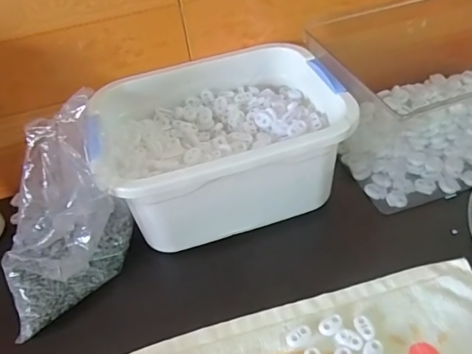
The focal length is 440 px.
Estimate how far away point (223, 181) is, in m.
0.42
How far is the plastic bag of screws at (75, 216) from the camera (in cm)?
41.0
